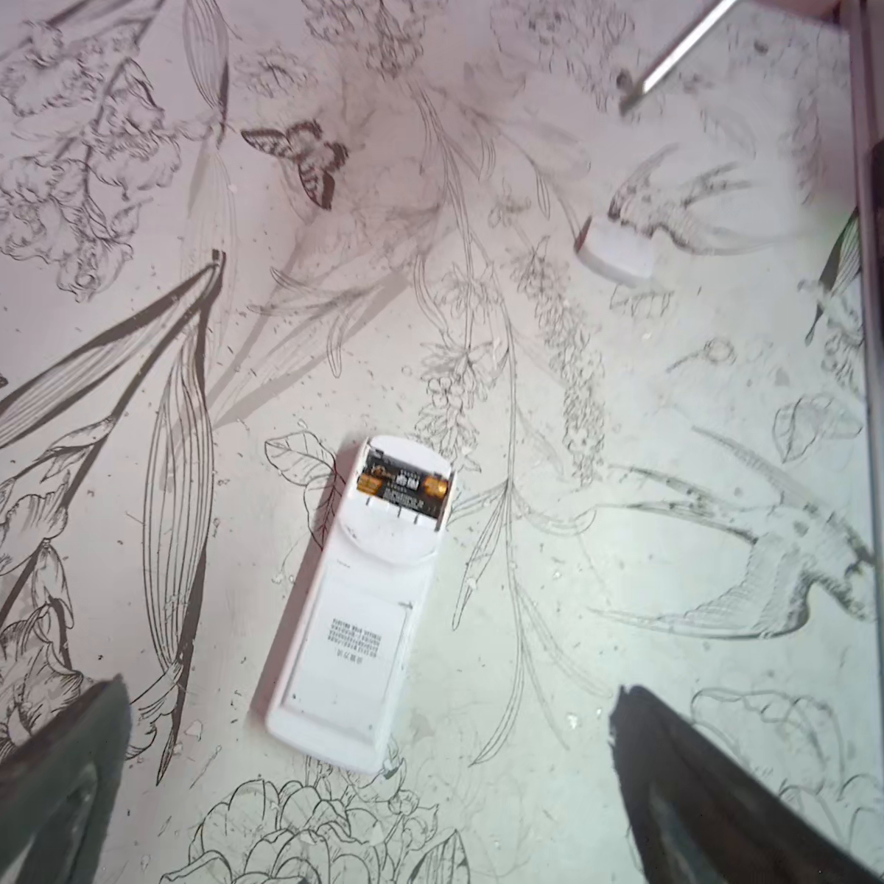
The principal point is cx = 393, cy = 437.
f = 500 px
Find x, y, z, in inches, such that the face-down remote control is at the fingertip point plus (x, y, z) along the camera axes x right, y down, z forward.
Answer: (-0.4, 1.7, 5.4)
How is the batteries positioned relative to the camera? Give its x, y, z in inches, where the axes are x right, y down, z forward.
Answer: (0.7, 1.1, 10.3)
